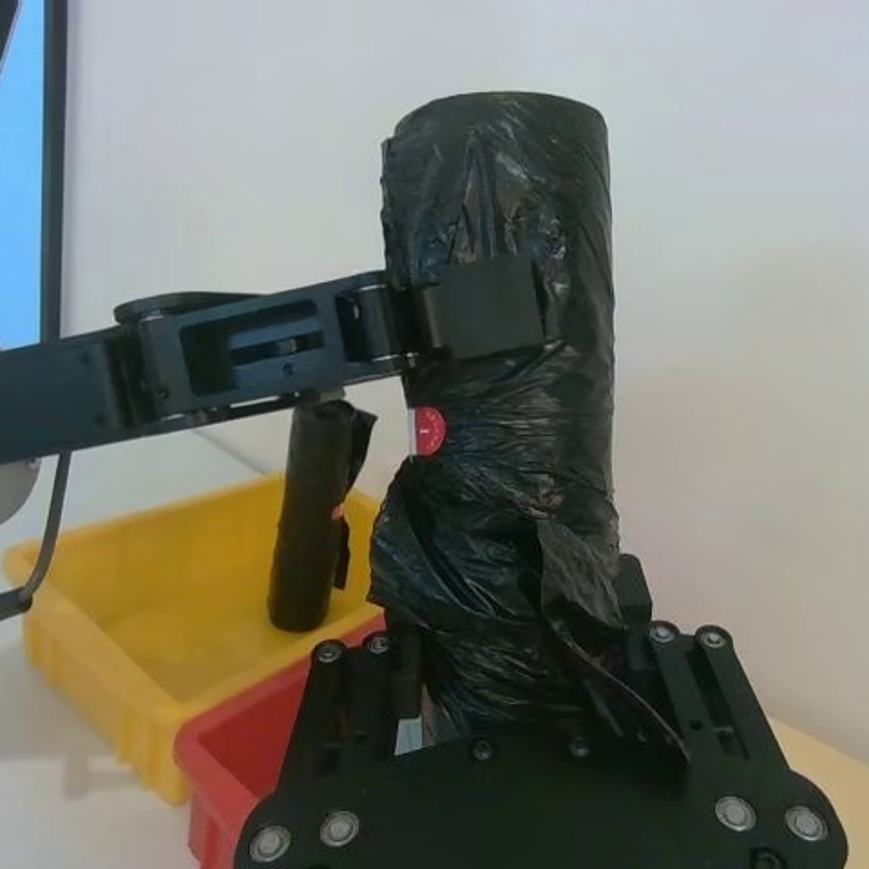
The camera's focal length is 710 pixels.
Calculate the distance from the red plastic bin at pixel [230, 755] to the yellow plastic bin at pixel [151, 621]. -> 16.4 centimetres
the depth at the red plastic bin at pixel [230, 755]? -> 34.3 centimetres
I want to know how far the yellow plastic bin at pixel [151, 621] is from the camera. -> 47.0 centimetres
